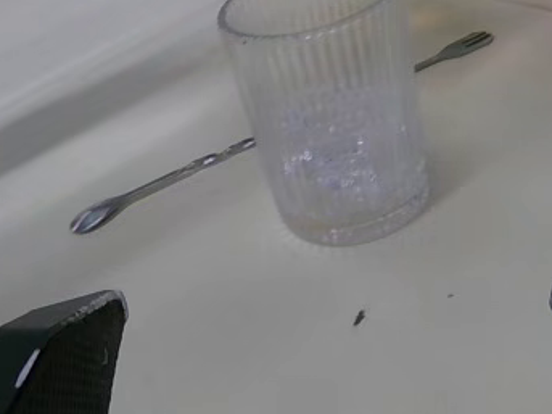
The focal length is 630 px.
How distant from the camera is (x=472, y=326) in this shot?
21.2 cm

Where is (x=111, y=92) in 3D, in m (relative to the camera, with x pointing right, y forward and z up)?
(-0.110, 0.431, 0.076)

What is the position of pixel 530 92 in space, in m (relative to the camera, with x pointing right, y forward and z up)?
(0.125, 0.313, 0.056)

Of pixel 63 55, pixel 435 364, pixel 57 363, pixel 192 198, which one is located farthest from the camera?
pixel 63 55

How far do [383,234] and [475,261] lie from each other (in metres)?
0.039

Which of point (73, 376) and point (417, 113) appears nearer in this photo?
point (73, 376)

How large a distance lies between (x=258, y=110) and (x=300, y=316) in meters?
0.078

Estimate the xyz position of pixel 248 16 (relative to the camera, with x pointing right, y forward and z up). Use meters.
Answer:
(-0.010, 0.248, 0.072)

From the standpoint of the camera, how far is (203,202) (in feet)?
1.008

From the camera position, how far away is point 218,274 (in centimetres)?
26.5

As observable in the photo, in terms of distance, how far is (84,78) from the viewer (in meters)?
0.458

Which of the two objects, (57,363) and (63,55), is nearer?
(57,363)

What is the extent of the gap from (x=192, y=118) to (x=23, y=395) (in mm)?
318

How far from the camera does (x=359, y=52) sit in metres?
0.215

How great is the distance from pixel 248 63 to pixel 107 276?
0.387 feet

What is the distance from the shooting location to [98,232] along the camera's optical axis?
308 mm

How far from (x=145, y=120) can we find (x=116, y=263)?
12.8 cm

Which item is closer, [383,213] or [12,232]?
[383,213]

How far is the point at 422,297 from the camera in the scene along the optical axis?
22.8 centimetres

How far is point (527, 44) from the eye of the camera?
0.349 metres

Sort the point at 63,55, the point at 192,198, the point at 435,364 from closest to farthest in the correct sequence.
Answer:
the point at 435,364, the point at 192,198, the point at 63,55

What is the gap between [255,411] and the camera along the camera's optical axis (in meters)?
0.206

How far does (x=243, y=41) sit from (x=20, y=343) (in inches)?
6.56
